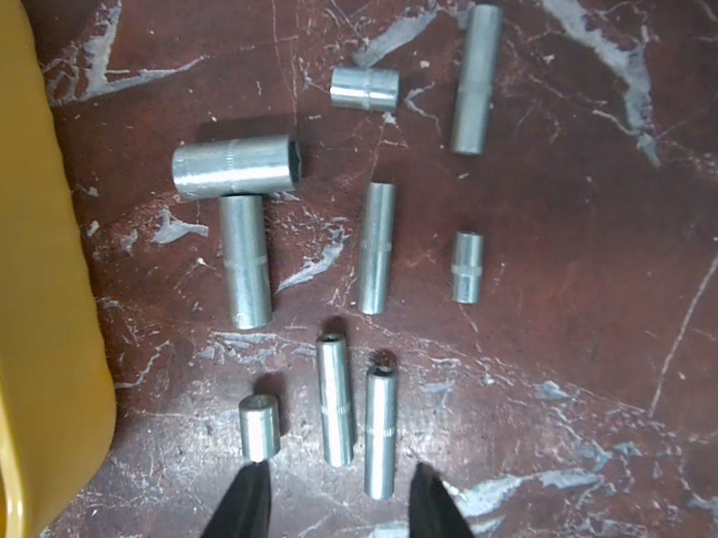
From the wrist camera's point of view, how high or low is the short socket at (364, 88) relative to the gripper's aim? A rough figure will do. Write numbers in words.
Up: two inches.

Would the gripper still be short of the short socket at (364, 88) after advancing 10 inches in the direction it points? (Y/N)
N.

